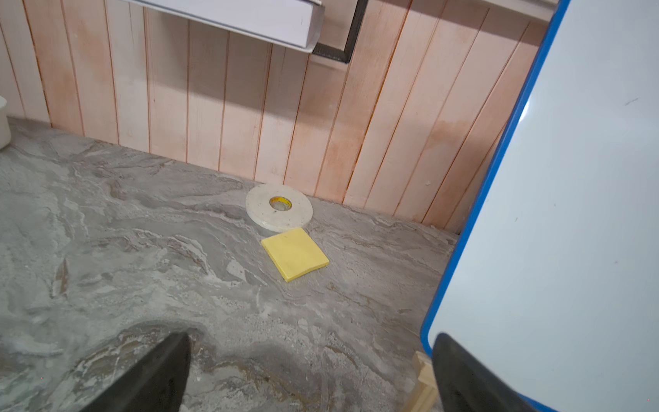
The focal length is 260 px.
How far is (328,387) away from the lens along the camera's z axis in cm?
27.2

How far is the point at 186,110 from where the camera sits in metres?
0.492

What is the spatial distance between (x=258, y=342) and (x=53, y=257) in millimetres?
262

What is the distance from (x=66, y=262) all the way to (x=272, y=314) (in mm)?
249

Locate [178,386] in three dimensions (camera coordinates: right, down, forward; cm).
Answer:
(-5.2, 5.7, 8.6)

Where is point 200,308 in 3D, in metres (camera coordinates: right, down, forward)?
(-0.149, 0.110, 0.292)

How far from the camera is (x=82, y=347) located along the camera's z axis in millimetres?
228

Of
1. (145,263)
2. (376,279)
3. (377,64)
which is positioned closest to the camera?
(145,263)

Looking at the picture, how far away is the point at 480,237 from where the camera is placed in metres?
0.220

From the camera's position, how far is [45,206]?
1.108ft

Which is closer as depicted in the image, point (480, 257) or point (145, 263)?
point (480, 257)

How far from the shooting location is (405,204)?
58.3 cm

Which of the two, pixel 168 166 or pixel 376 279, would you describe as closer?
pixel 376 279

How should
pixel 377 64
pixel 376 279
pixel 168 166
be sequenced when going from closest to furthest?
pixel 376 279, pixel 377 64, pixel 168 166

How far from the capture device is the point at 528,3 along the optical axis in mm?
376

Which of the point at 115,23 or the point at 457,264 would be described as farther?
the point at 115,23

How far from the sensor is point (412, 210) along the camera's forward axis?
590mm

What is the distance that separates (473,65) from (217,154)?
1.657 ft

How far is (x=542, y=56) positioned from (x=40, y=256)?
20.77 inches

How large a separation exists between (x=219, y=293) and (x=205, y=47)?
0.395 metres

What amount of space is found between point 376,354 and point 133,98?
0.594 m

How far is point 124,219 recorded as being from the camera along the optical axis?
1.178ft

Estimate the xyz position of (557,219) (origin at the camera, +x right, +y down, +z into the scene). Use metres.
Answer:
(0.172, 0.009, 0.210)
